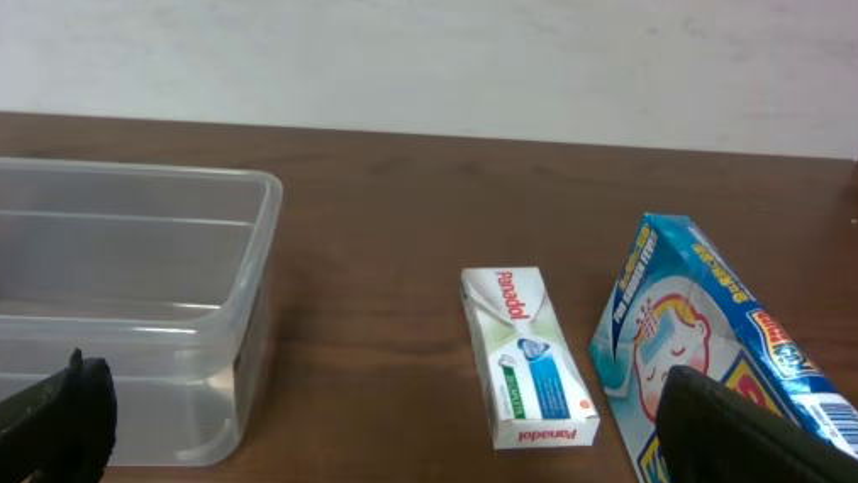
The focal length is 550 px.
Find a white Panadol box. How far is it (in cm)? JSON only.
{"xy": [543, 412], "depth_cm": 27.1}
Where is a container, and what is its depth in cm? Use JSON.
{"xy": [109, 253], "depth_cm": 33.7}
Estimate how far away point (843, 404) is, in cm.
18.6
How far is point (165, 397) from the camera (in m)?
0.23
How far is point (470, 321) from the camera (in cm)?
34.4
